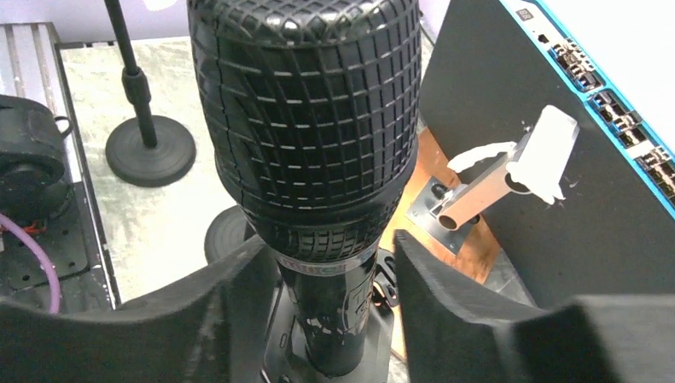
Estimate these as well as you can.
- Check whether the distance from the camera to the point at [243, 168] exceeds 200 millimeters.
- no
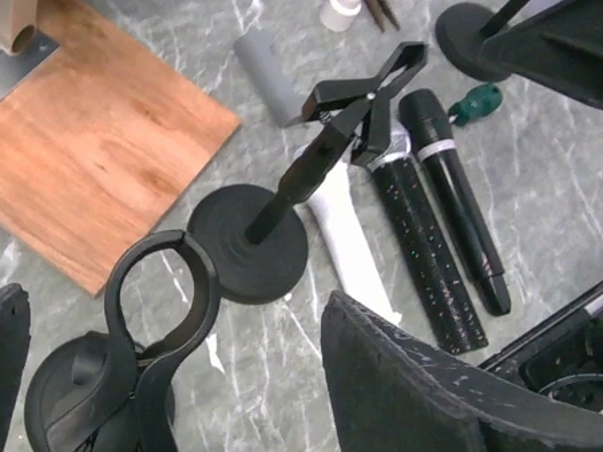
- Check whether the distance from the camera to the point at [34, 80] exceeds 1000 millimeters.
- no
